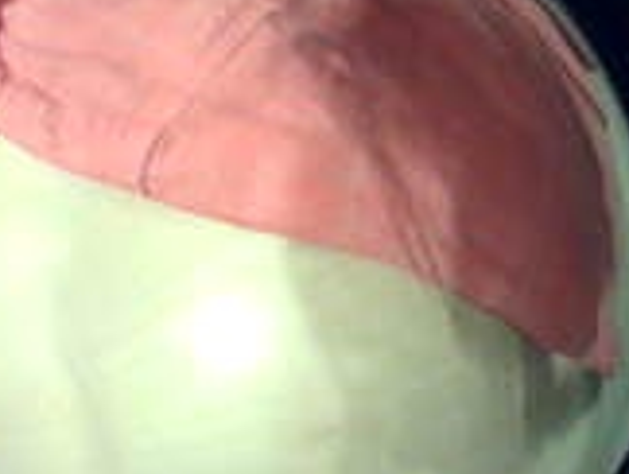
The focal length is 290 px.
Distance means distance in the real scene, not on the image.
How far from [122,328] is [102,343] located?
0.50 inches

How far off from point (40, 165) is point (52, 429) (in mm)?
135

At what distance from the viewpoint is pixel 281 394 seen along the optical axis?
89 millimetres

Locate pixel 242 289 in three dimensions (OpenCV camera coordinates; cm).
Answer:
(-2.1, 1.6, 8.8)

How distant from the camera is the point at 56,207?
0.269 feet

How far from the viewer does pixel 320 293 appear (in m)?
0.090

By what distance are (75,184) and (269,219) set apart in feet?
0.238

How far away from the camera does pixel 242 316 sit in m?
0.088

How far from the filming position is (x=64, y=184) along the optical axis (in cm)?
8.2

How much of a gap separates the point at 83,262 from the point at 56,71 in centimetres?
7.3

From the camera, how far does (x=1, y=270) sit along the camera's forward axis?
7.9cm

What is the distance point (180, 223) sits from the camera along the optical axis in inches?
3.40

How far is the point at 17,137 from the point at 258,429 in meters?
0.142

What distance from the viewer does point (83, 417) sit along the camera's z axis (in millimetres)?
83

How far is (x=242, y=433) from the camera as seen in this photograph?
89 mm

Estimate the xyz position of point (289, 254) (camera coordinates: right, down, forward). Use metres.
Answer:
(-0.007, 0.005, 0.089)

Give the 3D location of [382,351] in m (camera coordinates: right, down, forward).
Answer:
(0.023, 0.033, 0.092)

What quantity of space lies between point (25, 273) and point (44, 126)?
66 mm
